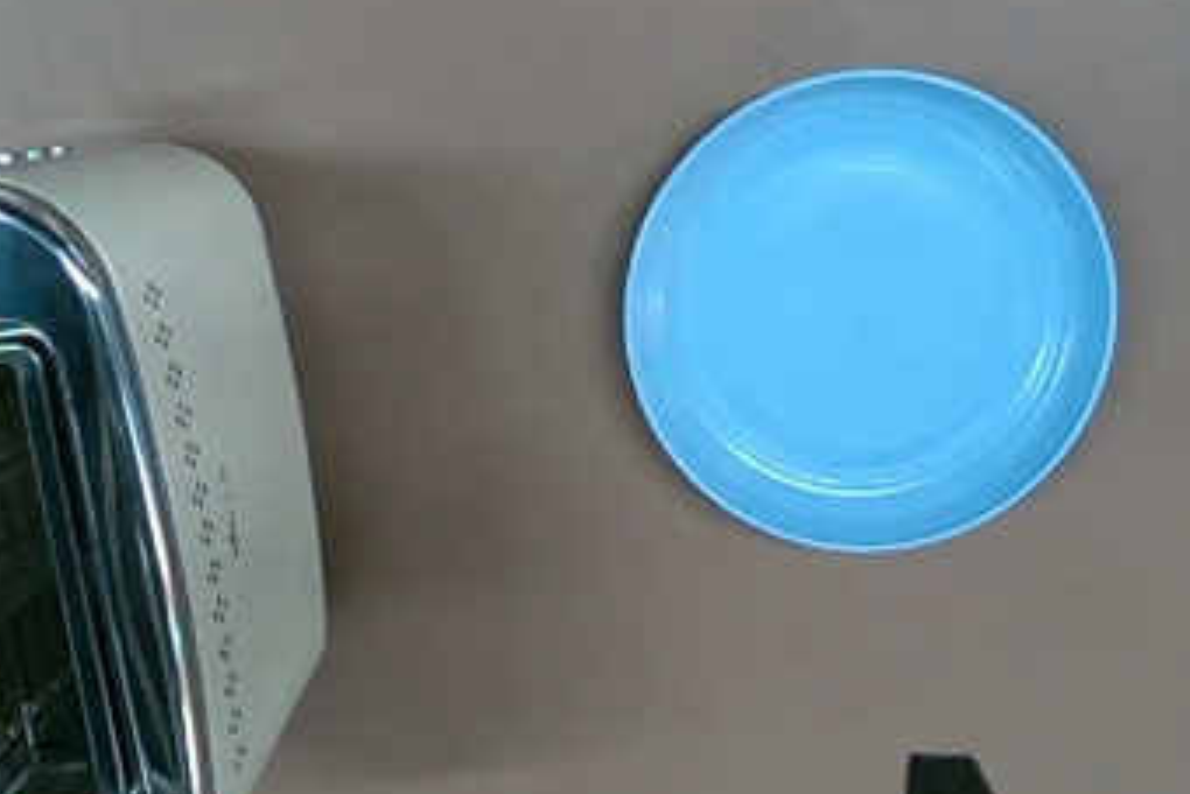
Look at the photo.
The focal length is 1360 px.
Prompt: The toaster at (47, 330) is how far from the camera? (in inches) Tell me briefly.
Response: It's about 15.4 inches away.

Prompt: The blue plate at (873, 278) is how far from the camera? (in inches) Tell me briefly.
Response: It's about 22.1 inches away.

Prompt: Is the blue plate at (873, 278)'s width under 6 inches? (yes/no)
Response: No.

